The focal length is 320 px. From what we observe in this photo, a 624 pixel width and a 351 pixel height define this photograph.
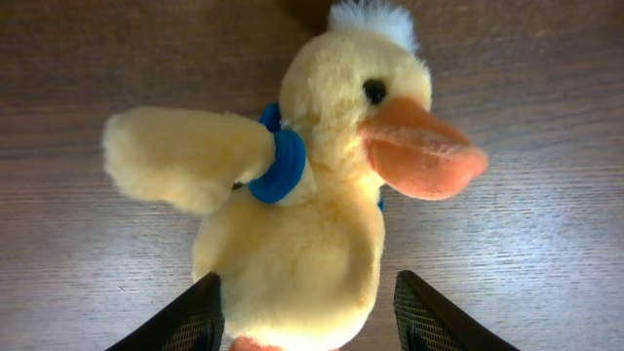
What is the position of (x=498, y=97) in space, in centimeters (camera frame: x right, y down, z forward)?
(7.9, -3.4, 13.4)

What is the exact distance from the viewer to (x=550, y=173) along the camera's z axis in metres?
0.147

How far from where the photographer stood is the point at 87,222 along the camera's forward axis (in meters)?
0.156

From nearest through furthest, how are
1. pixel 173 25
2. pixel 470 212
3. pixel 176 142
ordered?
pixel 176 142, pixel 173 25, pixel 470 212

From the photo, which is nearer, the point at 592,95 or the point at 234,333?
the point at 234,333

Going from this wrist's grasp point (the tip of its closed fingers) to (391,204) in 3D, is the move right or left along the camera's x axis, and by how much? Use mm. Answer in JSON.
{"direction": "right", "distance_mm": 39}

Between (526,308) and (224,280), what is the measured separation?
17.7 centimetres

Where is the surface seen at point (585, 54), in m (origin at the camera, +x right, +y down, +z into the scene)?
(0.111, -0.050, 0.128)

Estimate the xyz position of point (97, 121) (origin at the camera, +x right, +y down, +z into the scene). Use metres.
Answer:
(-0.095, -0.024, 0.138)

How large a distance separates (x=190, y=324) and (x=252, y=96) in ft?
0.304

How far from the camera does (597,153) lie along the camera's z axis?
0.144 m

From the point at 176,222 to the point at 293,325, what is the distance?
0.305ft

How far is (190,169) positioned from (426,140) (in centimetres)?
5.8

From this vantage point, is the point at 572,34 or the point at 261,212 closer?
the point at 261,212

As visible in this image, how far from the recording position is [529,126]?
139mm

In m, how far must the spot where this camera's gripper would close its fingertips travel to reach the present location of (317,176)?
0.033

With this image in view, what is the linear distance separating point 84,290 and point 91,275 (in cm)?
1.2

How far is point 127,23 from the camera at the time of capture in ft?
0.406

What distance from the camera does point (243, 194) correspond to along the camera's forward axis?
0.314 ft

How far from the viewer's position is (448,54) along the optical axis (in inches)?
5.04

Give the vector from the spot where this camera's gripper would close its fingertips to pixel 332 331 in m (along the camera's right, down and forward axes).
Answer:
(0.007, 0.011, -0.005)

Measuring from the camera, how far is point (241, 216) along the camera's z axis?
9.4cm

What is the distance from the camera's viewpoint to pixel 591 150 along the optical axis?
14.3 centimetres

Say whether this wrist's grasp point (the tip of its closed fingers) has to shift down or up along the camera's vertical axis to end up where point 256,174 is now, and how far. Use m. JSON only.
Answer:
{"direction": "up", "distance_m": 0.034}

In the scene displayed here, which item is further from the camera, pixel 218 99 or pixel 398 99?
pixel 218 99

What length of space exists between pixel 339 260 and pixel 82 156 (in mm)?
129

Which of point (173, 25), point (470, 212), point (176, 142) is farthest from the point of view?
point (470, 212)
